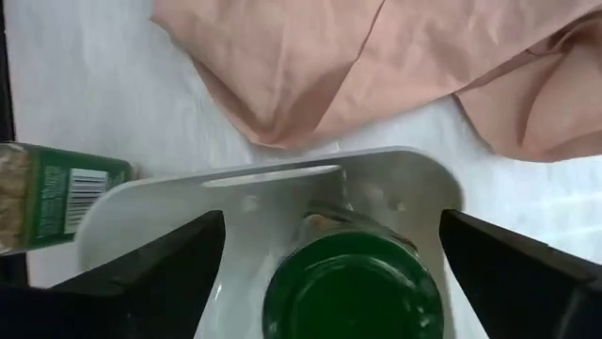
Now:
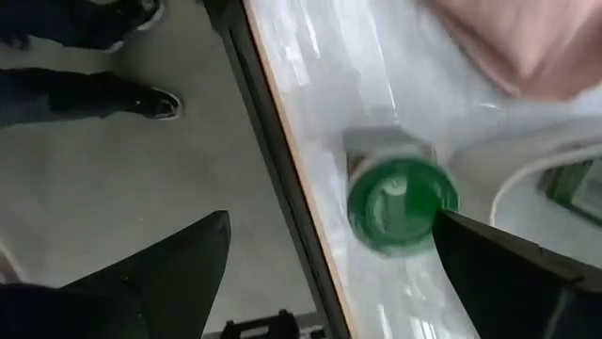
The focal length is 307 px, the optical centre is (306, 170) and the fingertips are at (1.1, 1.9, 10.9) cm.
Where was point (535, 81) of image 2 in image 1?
[272, 128]
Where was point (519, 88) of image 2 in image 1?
[258, 135]
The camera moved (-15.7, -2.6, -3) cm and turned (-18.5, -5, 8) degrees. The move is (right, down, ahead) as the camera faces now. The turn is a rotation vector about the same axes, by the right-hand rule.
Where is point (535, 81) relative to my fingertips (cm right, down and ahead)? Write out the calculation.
Same point in image 1: (272, 128)
Lens distortion: small
Without the rotation = (272, 128) rotated by (18.5, 5, -8) degrees = (284, 23)
Shift in x = 284 - 535 = -251 px
Pixels from centre = 284 - 306 = -22 px
Depth = (focal length · move right - pixels from centre · move ahead) / shift = (307 · (-15.7) - (-22) · (-3)) / (-251) = (-4819.9 - 66) / (-251) = -4885.9 / (-251) = 19.5 cm
Right of the camera ≈ 14.8 cm
Down from the camera ≈ -5.7 cm
Offset = (right, down, depth) - fingertips = (14.8, -5.7, 19.5) - (1.1, 1.9, 10.9) = (13.7, -7.6, 8.6) cm
Would the fingertips close on that exact spot? no
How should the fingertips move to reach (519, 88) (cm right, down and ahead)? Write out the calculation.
Same point in image 1: (258, 135)
Lens distortion: small
Without the rotation = (258, 135) rotated by (18.5, 5, -8) degrees = (270, 34)
Shift in x = 270 - 519 = -249 px
Pixels from centre = 270 - 306 = -36 px
Depth = (focal length · move right - pixels from centre · move ahead) / shift = (307 · (-15.7) - (-36) · (-3)) / (-249) = (-4819.9 - 108) / (-249) = -4927.9 / (-249) = 19.8 cm
Right of the camera ≈ 13.9 cm
Down from the camera ≈ -5.3 cm
Offset = (right, down, depth) - fingertips = (13.9, -5.3, 19.8) - (1.1, 1.9, 10.9) = (12.8, -7.2, 8.9) cm
Would the fingertips close on that exact spot? no
